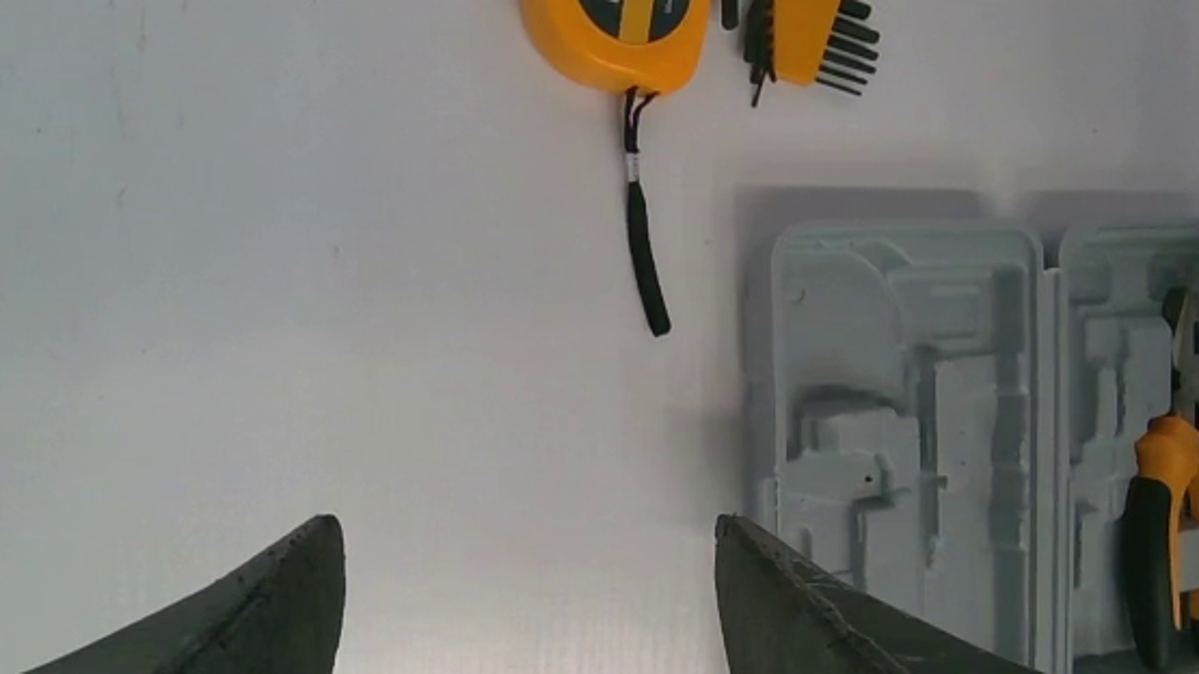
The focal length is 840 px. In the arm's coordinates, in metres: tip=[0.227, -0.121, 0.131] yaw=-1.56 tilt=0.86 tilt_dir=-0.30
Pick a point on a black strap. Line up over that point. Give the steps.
Black strap: at (636, 206)
Where the gripper would land: (408, 471)
Gap right in the image ≈ 0.076 m
Gap up in the image ≈ 0.083 m
Image right, in the arm's axes = (cos(yaw), sin(yaw)) = (cos(-1.56), sin(-1.56)) = (0.011, -1.000)
Image up, in the arm's axes = (-sin(yaw), cos(yaw)) = (1.000, 0.011)
Move = gap right × image right + gap up × image up = 0.076 × (0.011, -1.000) + 0.083 × (1.000, 0.011) = (0.084, -0.075) m
New position = tip + move = (0.227, -0.121) + (0.084, -0.075) = (0.311, -0.196) m
Length of the move = √(0.084² + (-0.075)²) = 0.113 m
Lined up already (within 0.02 m)? 0.113 ≥ 0.02, so no
